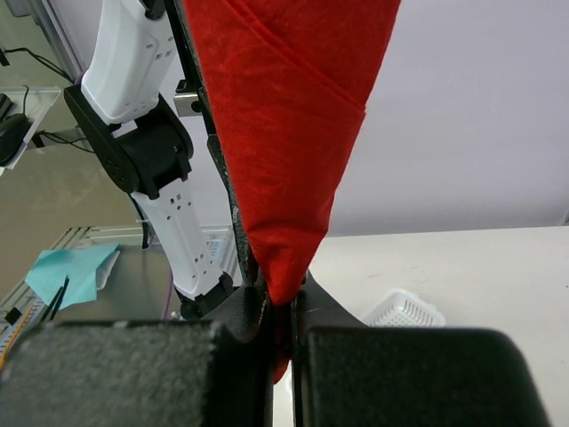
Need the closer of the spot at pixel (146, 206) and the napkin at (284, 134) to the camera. napkin at (284, 134)
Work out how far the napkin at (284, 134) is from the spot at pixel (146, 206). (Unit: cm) 38
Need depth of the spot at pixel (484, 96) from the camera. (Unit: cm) 64
